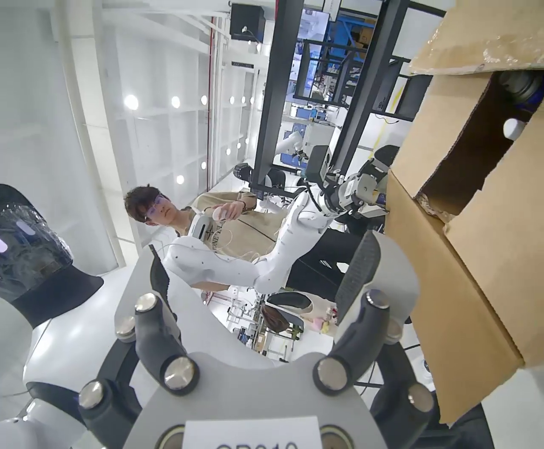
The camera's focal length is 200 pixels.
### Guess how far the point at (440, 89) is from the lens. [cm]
roughly 22.1 cm

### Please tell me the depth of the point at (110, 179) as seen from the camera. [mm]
roughly 2899 mm

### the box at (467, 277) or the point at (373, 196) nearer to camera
the box at (467, 277)

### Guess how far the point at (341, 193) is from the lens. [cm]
roughly 42.9 cm

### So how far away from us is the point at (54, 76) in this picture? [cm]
roughly 206.2 cm

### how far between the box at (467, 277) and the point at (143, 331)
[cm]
roughly 19.6 cm

